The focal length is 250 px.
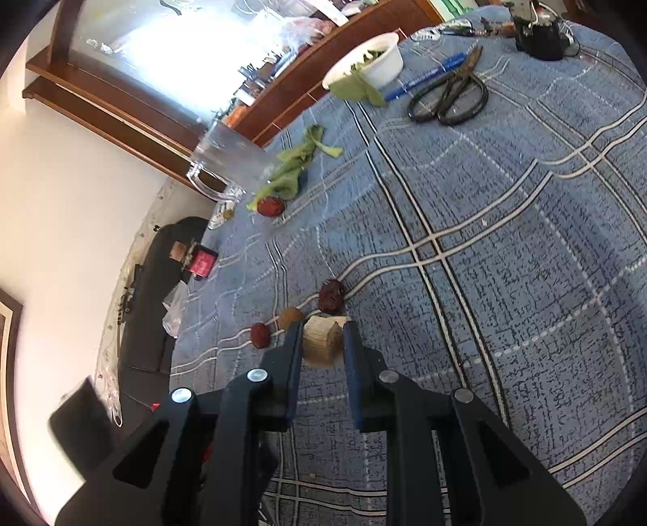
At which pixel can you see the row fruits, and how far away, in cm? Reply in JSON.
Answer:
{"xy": [332, 296], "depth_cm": 18.0}

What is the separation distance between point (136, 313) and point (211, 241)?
33.49 inches

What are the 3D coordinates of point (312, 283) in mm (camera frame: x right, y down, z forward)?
(-7, 14, 219)

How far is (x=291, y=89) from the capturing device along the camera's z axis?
0.70 m

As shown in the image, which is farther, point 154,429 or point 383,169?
point 383,169

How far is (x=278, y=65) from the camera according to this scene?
731 mm

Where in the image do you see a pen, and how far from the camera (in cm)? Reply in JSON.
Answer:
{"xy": [429, 77], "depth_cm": 21.8}

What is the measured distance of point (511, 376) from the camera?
86 mm

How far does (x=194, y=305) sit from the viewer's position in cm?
44.3

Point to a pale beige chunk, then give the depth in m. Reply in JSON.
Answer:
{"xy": [322, 341], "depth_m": 0.115}

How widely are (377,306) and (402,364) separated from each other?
4.2 cm

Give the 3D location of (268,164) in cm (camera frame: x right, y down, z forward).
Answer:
(-8.5, -16.8, 37.7)

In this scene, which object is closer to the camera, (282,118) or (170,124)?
(282,118)

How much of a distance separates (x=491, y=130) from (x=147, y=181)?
179.9cm

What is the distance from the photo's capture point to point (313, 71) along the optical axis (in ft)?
2.06

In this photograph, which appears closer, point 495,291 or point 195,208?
point 495,291

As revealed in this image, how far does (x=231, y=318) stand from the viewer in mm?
305

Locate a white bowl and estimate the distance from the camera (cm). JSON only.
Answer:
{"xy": [370, 67], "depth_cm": 24.6}

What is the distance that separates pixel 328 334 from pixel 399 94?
0.29 metres

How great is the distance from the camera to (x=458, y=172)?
0.513 ft

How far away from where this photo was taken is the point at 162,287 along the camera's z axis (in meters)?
1.08
